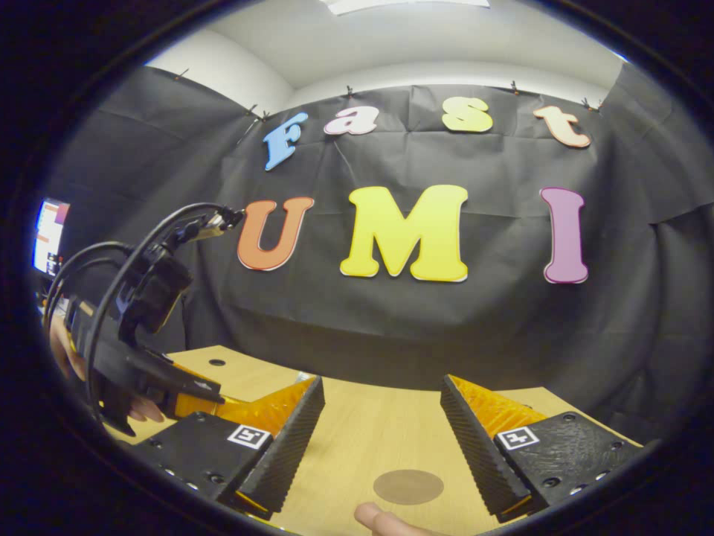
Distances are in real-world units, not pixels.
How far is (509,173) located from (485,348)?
1.964ft

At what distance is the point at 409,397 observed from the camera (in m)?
0.531

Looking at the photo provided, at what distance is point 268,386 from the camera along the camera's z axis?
1.739 feet

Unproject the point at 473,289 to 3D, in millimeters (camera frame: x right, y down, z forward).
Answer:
(292, 60, 548)

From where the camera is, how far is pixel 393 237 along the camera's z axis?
676mm

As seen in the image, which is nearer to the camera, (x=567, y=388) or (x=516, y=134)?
(x=567, y=388)

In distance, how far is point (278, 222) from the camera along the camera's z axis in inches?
33.29

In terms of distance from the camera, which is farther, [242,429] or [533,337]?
[533,337]

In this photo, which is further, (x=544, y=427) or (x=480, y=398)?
(x=480, y=398)

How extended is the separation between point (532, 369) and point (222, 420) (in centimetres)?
69.7

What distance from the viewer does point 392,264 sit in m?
0.658

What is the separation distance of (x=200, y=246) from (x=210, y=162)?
583 millimetres

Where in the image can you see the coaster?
[409,487]

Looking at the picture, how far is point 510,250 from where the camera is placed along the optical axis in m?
0.519

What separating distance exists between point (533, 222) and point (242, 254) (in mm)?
986

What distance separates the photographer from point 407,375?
0.585 m

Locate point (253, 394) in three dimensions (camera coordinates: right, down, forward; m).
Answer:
(-0.265, 0.344, 0.466)

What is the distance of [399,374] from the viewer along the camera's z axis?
59.3 cm
